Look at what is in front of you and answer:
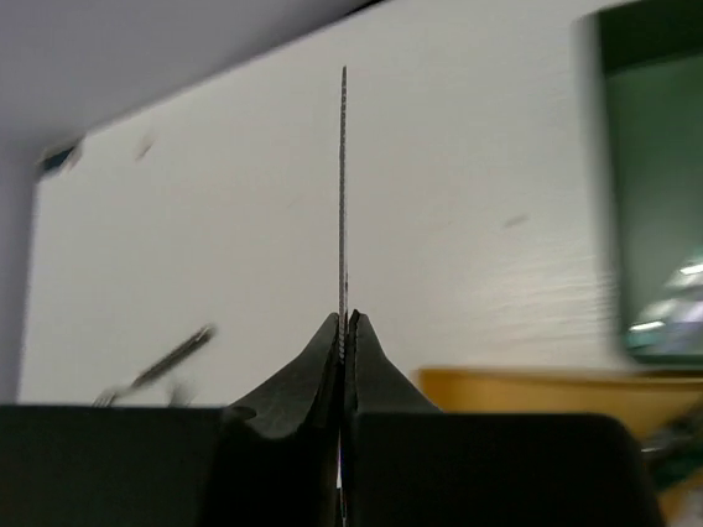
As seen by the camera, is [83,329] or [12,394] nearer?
[83,329]

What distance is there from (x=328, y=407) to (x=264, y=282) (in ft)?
1.30

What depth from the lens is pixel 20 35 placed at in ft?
1.76

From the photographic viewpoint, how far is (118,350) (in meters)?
0.58

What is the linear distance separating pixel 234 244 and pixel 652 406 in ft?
1.27

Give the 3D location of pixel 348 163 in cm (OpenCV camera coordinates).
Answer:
(-0.2, -8.8, 43.3)

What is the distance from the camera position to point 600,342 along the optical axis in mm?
300

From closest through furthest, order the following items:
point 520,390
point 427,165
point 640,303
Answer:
point 640,303 → point 520,390 → point 427,165

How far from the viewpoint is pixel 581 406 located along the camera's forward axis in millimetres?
299

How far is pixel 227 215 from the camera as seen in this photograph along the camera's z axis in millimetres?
513

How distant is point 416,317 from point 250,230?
0.20m

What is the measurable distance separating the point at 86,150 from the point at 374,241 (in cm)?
51.7

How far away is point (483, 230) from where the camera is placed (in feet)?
1.16

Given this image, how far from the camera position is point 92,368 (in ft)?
2.01

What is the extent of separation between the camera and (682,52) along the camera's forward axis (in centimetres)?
29.7

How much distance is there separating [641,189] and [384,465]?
329mm

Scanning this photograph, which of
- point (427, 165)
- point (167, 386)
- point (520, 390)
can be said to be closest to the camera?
point (520, 390)

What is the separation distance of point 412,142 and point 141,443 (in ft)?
1.27

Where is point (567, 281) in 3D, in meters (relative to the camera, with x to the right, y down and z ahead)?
(0.144, 0.012, 0.316)

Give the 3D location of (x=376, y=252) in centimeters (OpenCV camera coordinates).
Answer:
(2.1, -0.9, 40.3)

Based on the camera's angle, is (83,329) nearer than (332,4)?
No

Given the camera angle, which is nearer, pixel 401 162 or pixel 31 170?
pixel 401 162

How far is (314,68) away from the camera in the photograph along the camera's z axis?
0.47 meters
